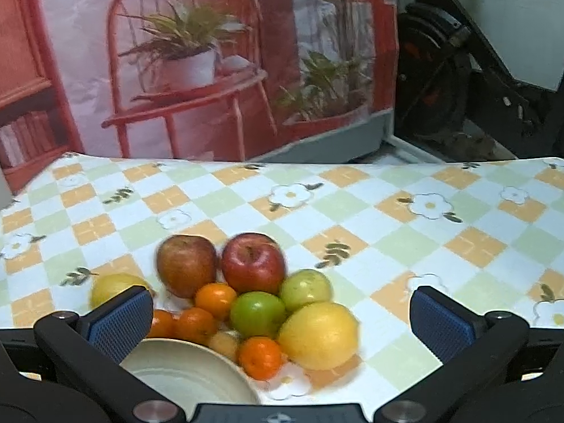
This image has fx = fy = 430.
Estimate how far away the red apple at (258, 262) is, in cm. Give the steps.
Real size ≈ 6.0 cm
Edges: (221, 261), (285, 264)
Size in the image = √((285 - 221)² + (264 - 261)²) = 64 px
Distance = focal length × real size / size in the image = 430 × 6.0 / 64 = 40.3 cm
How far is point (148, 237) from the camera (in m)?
0.510
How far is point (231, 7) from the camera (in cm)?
101.2
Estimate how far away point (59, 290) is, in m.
0.439
